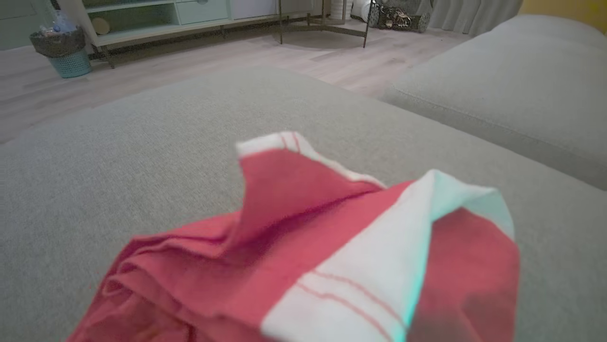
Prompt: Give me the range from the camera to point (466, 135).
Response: 26.7 cm.

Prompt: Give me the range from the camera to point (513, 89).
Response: 41.3 cm.

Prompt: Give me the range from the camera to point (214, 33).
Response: 214.5 cm.

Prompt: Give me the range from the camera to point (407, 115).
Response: 30.0 cm.

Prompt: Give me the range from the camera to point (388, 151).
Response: 22.4 cm.

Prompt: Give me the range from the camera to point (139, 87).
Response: 126.3 cm.

